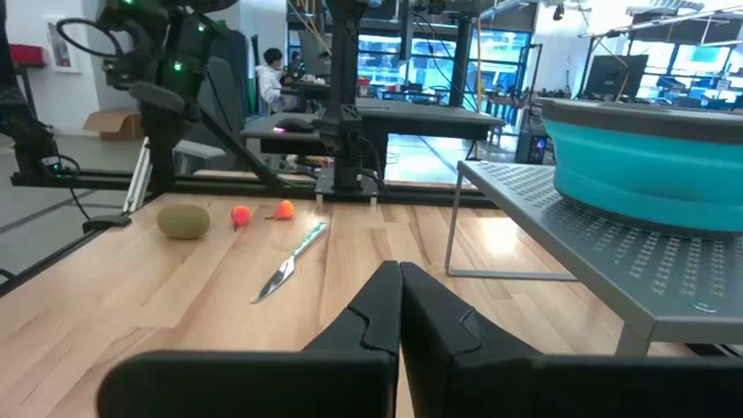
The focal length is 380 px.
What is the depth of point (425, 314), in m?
0.073
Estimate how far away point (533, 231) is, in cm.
27.4
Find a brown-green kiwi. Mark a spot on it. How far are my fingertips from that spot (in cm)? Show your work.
Where the fingertips would meet: at (404, 275), depth ≈ 10.9 cm
Brown-green kiwi: at (184, 221), depth ≈ 53.6 cm
Forward = object depth - fingertip depth = 53.6 - 10.9 = 42.7 cm
Right of the fingertips ≈ -27.3 cm
Down from the fingertips ≈ -0.4 cm
Total distance = √(forward² + right² + down²) = √(42.7² + (-27.3)² + (-0.4)²) = 50.7 cm
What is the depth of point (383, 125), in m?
1.100
